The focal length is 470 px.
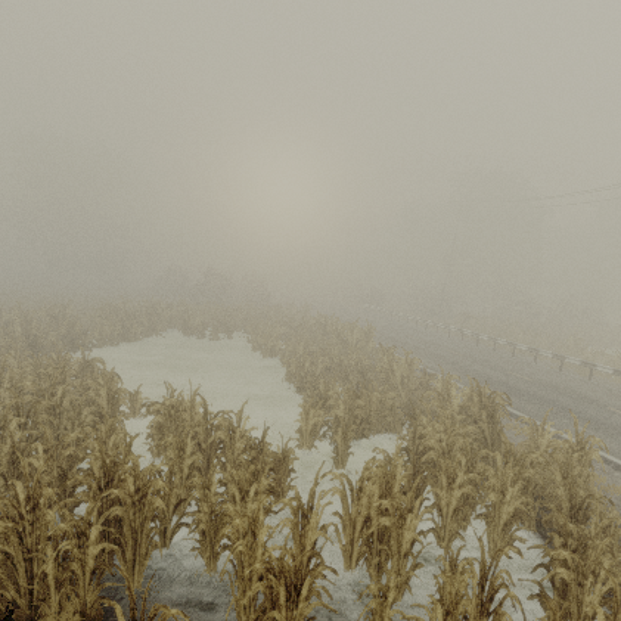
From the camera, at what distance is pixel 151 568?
270 inches

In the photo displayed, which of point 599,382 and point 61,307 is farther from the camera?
point 61,307

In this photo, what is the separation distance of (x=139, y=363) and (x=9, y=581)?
61.0ft

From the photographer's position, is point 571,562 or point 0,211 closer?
point 571,562

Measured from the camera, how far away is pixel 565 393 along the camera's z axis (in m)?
16.9

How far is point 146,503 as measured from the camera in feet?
21.0

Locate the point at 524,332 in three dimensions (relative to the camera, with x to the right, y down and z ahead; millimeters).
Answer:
(13615, 1497, 28545)

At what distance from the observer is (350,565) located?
6.75 meters

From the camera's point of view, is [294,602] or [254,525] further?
[254,525]

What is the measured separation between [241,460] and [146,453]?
15.9 feet

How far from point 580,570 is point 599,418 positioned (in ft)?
35.3

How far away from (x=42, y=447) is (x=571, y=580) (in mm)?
7763

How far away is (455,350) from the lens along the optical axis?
26.4 meters

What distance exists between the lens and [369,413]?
1256 centimetres

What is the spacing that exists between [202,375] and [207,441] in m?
12.4

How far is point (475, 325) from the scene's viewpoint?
110ft

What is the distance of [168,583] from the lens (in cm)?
653

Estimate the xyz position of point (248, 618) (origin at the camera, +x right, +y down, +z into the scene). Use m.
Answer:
(-0.71, 3.61, 5.25)

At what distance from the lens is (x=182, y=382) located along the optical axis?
20.2 meters

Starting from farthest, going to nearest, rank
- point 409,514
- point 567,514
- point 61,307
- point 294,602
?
point 61,307 → point 567,514 → point 409,514 → point 294,602

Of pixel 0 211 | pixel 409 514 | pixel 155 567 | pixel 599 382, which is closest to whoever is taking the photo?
pixel 409 514
